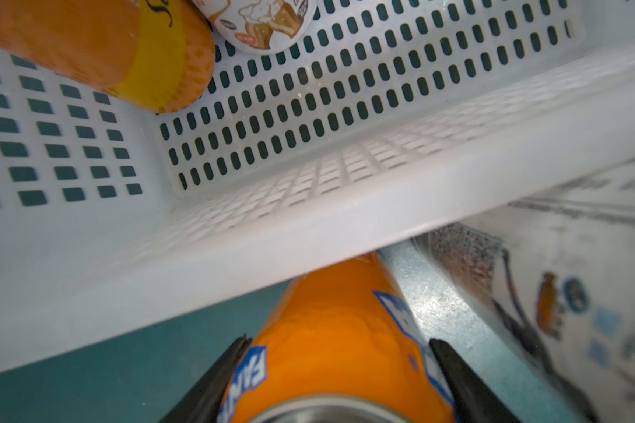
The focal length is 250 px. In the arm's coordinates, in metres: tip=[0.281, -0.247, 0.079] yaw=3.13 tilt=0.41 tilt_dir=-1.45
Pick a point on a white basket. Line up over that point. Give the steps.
White basket: at (416, 169)
Going straight down, the gripper lands at: (346, 290)
Offset right in the image ≈ 0.019 m
Offset up in the image ≈ 0.062 m
Image right, in the arm's axes = (cos(yaw), sin(yaw)) = (cos(3.13), sin(3.13)) = (-1.000, 0.012)
Image up, in the arm's axes = (-sin(yaw), cos(yaw)) = (-0.012, -1.000)
Move = offset right · image right + offset up · image up = 0.019 · (-1.000, 0.012) + 0.062 · (-0.012, -1.000) = (-0.020, -0.062) m
Target = tip + move = (0.281, -0.247) + (-0.020, -0.062) = (0.261, -0.309) m
Length of the move = √((-0.020)² + (-0.062)²) = 0.065 m
Lined up to begin with (within 0.02 m)? 0.065 ≥ 0.02, so no
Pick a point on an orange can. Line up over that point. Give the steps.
Orange can: at (338, 374)
Going straight down, the gripper lands at: (346, 290)
Offset right in the image ≈ 0.002 m
Offset up in the image ≈ 0.019 m (measured in the arm's xy plane; from this camera angle, the point appears below the landing spot)
Image right, in the arm's axes = (cos(yaw), sin(yaw)) = (cos(3.13), sin(3.13)) = (-1.000, 0.012)
Image up, in the arm's axes = (-sin(yaw), cos(yaw)) = (-0.012, -1.000)
Move = offset right · image right + offset up · image up = 0.002 · (-1.000, 0.012) + 0.019 · (-0.012, -1.000) = (-0.002, -0.019) m
Target = tip + move = (0.281, -0.247) + (-0.002, -0.019) = (0.279, -0.266) m
Length of the move = √((-0.002)² + (-0.019)²) = 0.019 m
Lined up to begin with (within 0.02 m)? 0.019 < 0.02, so yes
